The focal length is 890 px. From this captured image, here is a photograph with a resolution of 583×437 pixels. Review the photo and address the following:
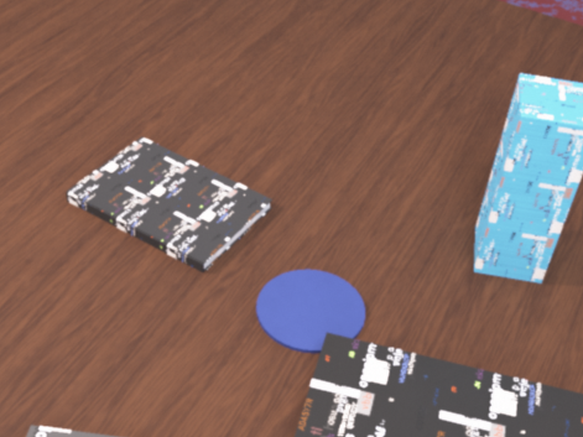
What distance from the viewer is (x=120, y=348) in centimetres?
78.9

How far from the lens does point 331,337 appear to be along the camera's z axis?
771 mm

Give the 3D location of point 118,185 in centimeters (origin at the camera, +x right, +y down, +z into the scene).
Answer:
(-18.0, -3.5, 93.5)

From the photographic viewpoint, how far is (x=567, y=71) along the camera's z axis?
3.923ft

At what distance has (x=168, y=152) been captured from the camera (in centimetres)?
98.1

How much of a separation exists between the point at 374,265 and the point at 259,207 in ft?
0.442

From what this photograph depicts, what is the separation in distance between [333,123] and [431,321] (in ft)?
1.054

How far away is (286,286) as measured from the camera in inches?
33.64

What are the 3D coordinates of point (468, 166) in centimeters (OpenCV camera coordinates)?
(20.4, -6.0, 102.3)

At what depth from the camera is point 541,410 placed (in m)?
0.727

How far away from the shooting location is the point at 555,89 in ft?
2.623

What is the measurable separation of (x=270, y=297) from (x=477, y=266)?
0.212 metres

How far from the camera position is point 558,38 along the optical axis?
4.130ft

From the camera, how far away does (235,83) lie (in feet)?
3.656

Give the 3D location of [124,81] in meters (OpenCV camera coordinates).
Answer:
(-0.204, -0.167, 1.100)
